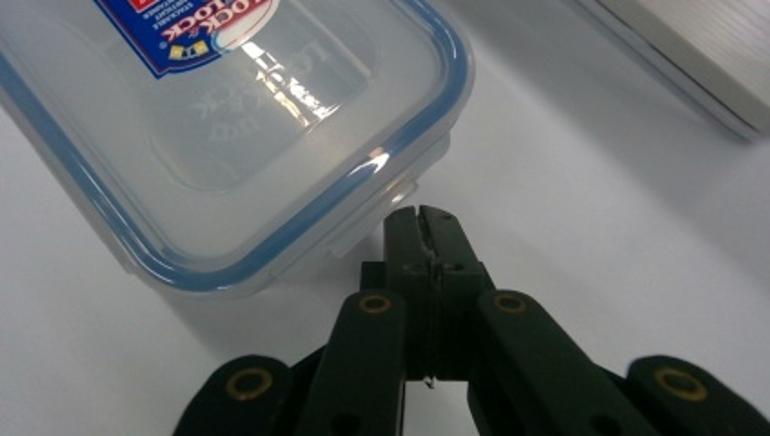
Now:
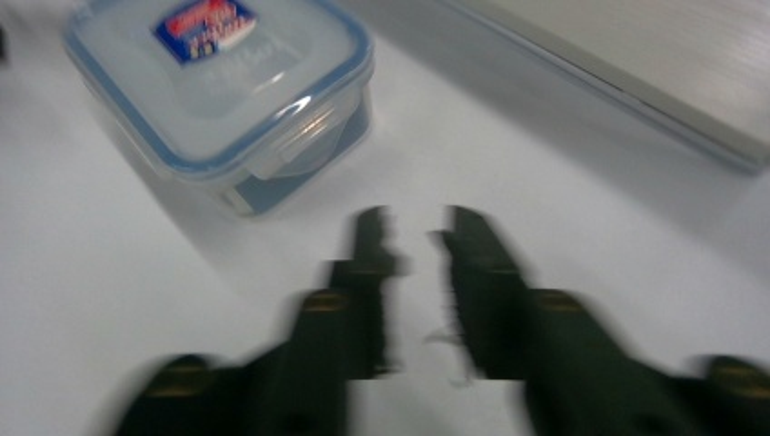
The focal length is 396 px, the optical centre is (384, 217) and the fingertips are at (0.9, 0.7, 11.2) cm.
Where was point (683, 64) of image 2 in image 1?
[708, 0]
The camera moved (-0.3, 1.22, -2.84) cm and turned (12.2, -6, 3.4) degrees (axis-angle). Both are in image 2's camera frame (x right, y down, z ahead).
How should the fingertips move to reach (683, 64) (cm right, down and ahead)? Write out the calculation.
Same point in image 1: (708, 0)
Lens distortion: small
Corrected for the turn = (708, 0) rotated by (-12.2, 6, -3.4) degrees = (736, 66)
Shift in x = 736 - 683 = 53 px
Pixels from centre = 736 - 384 = 352 px
Depth = (focal length · move right - pixels from centre · move ahead) / shift = (396 · (-0.3) - 352 · (-2.84)) / 53 = (-118.8 - (-999.68)) / 53 = 880.88 / 53 = 16.6 cm
Right of the camera ≈ 12.7 cm
Down from the camera ≈ -6.5 cm
Offset = (right, down, depth) - fingertips = (12.7, -6.5, 16.6) - (0.9, 0.7, 11.2) = (11.8, -7.2, 5.4) cm
Would the fingertips close on that exact spot? no
